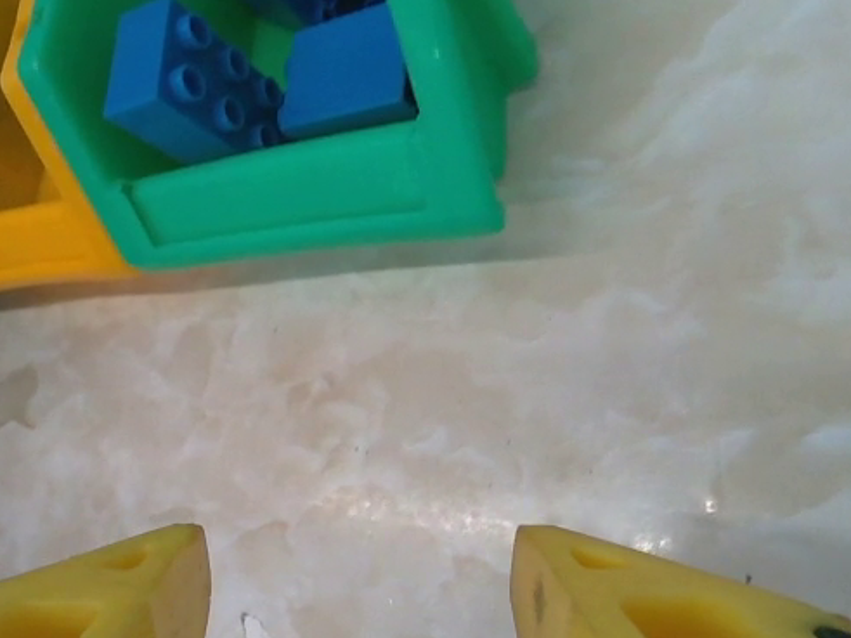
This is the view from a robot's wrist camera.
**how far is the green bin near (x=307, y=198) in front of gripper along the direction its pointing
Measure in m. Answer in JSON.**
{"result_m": 0.097}

